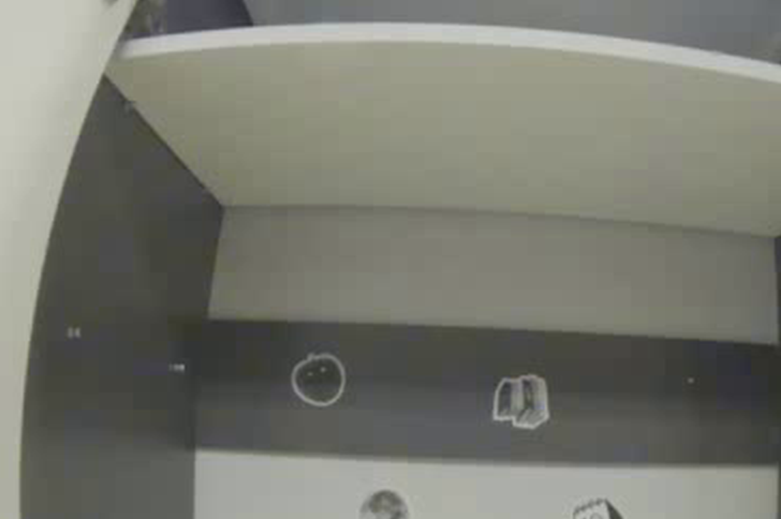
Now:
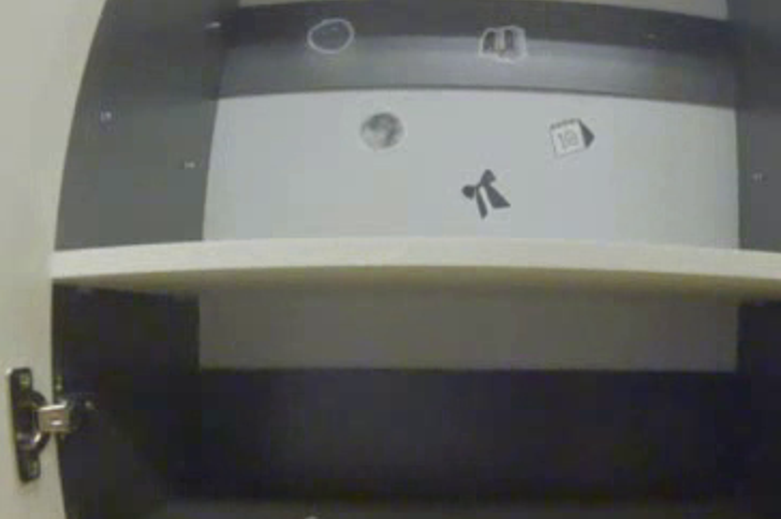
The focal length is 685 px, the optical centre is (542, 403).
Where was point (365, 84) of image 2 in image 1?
[363, 449]
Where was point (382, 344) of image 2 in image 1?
out of view
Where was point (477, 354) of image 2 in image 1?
out of view
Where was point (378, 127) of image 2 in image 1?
[381, 509]
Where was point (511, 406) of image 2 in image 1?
out of view
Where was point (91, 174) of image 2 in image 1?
out of view
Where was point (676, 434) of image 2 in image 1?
out of view
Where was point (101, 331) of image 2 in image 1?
out of view
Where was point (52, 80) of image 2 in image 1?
out of view
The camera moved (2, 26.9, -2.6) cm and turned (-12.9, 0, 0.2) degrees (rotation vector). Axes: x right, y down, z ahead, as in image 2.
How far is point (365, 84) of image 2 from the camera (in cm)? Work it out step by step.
Match in image 1: (363, 449)
Lens distortion: too large to triangulate
Depth ≈ 58.2 cm
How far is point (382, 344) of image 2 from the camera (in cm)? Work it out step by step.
Match in image 1: out of view, so can't triangulate
Depth ≈ 59.1 cm
